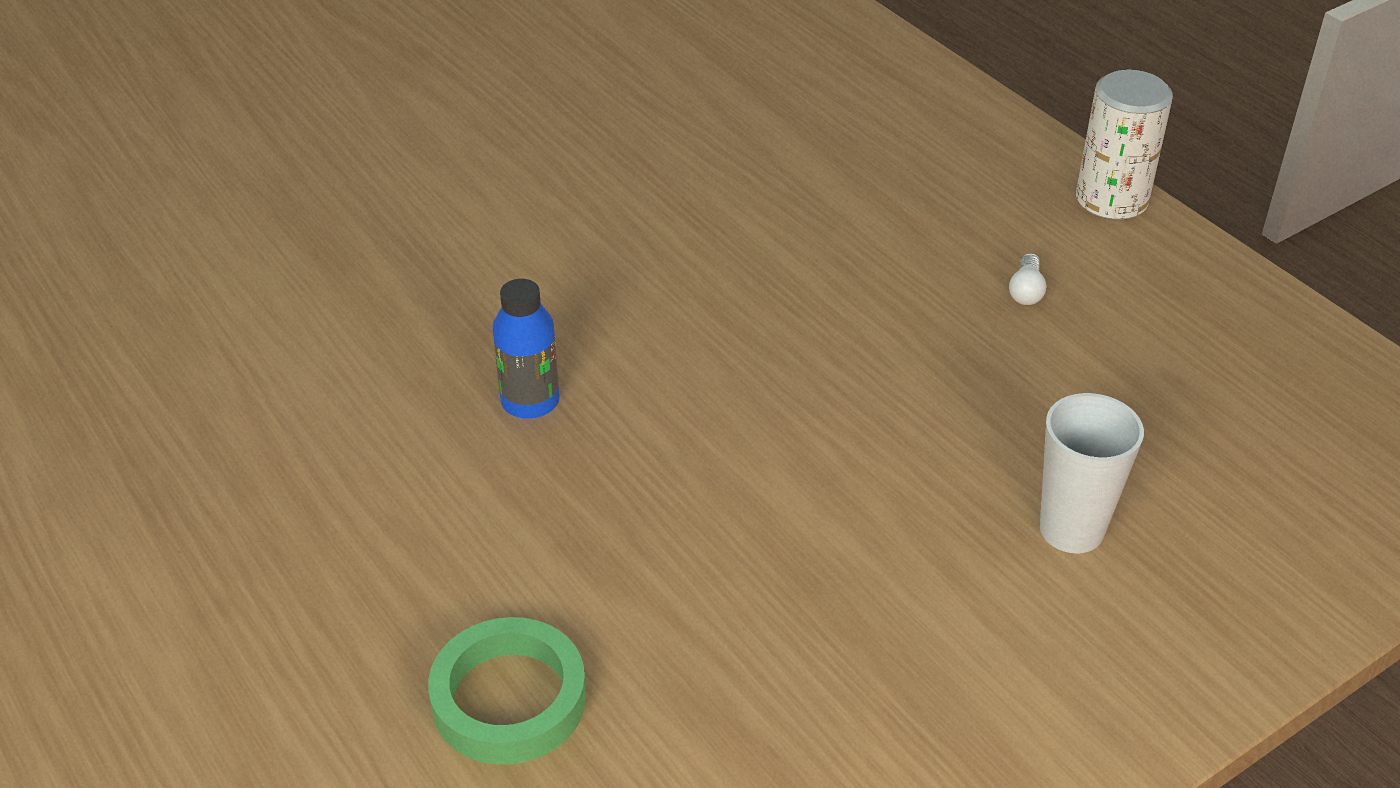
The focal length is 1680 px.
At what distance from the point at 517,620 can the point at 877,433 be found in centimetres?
33.8

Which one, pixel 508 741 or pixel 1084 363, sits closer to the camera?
pixel 508 741

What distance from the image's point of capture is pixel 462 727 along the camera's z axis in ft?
3.582

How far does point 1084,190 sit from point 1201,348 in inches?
8.03

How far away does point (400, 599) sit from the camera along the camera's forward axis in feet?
3.941

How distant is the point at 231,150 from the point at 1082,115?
5.887 feet

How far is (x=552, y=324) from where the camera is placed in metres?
1.299

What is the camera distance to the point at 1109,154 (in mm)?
1477

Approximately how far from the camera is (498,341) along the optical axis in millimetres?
1291

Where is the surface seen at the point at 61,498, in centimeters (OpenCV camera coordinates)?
(-48.3, 7.9, 127.3)

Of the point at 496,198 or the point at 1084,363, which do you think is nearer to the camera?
the point at 1084,363

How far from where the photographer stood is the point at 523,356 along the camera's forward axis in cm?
129.1

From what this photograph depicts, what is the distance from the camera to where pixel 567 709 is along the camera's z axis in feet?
3.616

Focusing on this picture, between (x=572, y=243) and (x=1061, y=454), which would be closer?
(x=1061, y=454)

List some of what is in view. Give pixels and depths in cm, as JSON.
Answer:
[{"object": "can", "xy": [1123, 144], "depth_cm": 146.4}]

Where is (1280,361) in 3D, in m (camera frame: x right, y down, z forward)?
(0.478, -0.027, 1.385)

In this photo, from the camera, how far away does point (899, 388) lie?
4.468ft

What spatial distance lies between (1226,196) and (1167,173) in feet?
0.352
